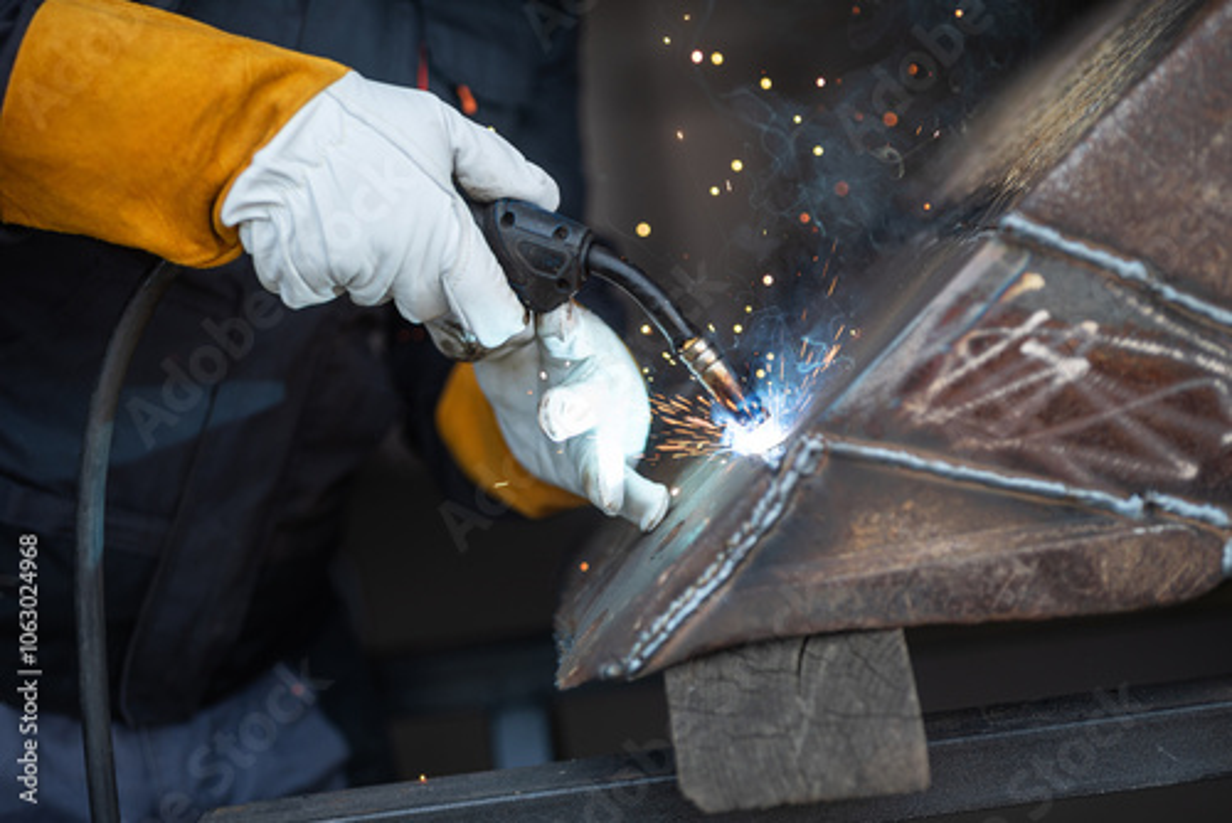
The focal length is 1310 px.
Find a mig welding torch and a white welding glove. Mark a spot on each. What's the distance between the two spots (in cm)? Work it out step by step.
Mig welding torch: pixel (577, 257), depth ≈ 63.6 cm
White welding glove: pixel (385, 208), depth ≈ 62.3 cm
Gap across the image ≈ 9.3 cm
Depth gap = 63.6 − 62.3 = 1.3 cm
Distance = √(gap across the image² + depth gap²) = √(9.3² + 1.3²) = 9.4 cm
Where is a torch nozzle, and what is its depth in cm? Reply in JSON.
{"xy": [720, 380], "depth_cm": 64.3}
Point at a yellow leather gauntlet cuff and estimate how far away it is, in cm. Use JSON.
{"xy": [491, 449], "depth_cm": 86.4}
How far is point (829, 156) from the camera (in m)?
0.88
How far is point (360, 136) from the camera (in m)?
0.62
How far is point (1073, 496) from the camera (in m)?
0.50
